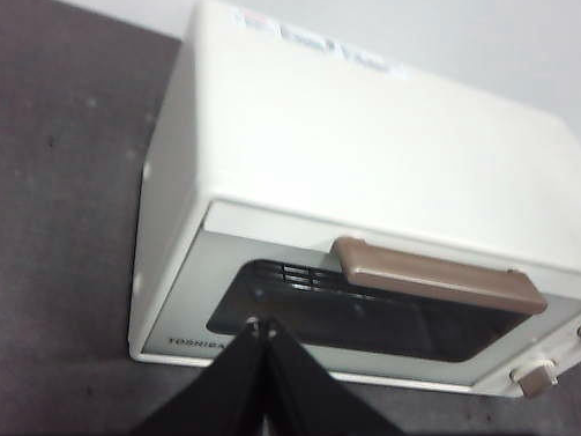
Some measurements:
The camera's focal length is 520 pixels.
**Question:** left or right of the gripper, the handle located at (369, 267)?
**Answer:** right

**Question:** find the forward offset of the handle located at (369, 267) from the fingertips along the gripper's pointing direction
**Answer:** ~142 millimeters

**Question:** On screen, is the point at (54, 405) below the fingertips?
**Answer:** yes

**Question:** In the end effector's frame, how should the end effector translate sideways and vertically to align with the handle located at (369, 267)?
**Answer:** 53 millimeters right, then 43 millimeters down

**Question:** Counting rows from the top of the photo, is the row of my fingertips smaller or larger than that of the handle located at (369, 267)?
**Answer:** larger

